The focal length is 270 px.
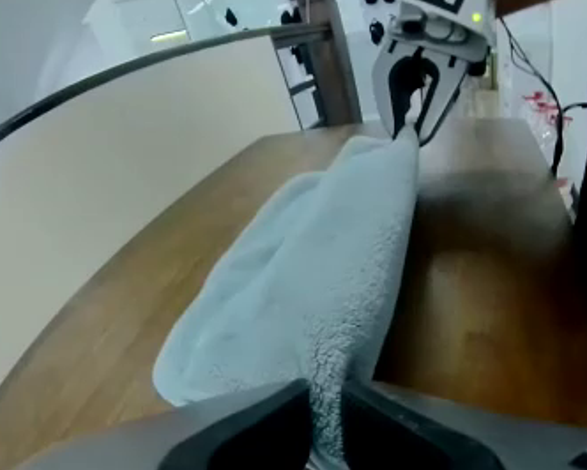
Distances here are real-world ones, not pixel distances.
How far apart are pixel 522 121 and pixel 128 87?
0.68 m

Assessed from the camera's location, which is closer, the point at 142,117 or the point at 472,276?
the point at 472,276

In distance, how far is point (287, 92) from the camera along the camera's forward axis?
760 millimetres

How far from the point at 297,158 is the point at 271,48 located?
0.45 m

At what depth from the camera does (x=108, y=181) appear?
1.327 ft

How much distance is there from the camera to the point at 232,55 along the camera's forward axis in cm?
58.4

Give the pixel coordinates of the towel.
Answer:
(310, 271)

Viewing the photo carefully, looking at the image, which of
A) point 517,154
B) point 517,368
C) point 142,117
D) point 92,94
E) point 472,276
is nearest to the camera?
point 517,368

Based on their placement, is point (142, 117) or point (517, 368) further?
point (142, 117)

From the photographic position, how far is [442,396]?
0.388ft

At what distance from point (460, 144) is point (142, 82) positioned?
54.4cm

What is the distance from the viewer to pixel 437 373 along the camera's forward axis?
0.426ft

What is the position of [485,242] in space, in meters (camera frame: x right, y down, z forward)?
(0.160, 0.005, 0.190)

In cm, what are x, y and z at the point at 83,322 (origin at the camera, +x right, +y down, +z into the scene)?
(-27.7, 10.9, 29.5)

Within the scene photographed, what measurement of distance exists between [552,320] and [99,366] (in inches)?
15.37

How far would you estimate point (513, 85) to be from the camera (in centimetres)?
138.3

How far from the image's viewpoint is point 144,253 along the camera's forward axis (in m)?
0.38

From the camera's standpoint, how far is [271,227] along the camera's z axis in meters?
0.27
